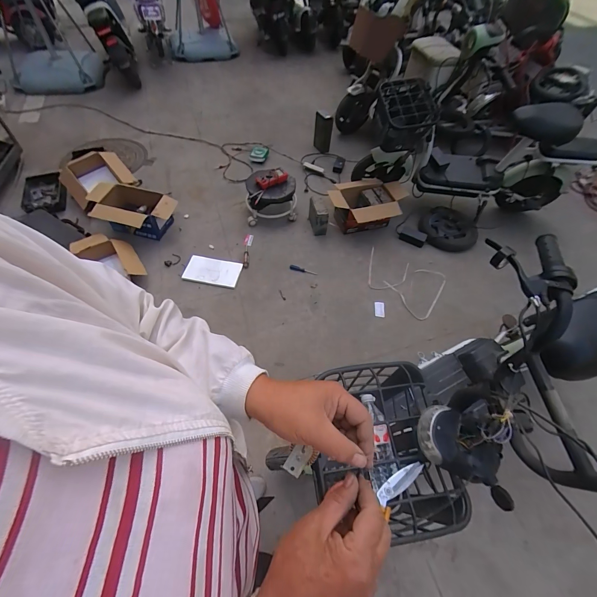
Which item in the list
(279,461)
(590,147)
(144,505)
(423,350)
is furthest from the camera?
(590,147)

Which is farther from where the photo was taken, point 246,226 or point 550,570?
point 246,226

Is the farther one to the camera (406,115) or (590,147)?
(590,147)

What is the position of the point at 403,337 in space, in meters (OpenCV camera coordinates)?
(0.552, 0.204, 1.579)

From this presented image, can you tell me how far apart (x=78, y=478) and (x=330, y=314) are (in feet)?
4.90

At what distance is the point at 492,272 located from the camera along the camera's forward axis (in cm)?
181.7

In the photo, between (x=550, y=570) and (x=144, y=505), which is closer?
(x=144, y=505)

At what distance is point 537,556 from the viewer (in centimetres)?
107.6

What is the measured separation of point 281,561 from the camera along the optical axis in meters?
0.25

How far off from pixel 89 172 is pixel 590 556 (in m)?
3.18

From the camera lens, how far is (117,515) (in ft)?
0.55

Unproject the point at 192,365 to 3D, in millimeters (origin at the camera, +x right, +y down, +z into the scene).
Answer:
(-111, 70, 315)

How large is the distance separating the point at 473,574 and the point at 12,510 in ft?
4.79

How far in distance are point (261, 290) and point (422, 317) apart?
91.2 centimetres

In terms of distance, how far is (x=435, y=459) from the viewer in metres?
0.54

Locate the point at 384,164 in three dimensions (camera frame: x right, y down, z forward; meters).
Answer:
(0.587, -0.913, 2.054)

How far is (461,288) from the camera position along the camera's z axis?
6.000 feet

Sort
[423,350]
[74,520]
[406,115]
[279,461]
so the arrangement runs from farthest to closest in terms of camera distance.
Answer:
1. [406,115]
2. [423,350]
3. [279,461]
4. [74,520]

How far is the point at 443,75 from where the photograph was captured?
212.9 cm

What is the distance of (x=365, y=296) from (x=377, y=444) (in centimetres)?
105.3

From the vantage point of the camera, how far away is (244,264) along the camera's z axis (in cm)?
178.6

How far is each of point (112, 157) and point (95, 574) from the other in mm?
2529

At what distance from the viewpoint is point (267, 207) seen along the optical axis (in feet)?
6.28
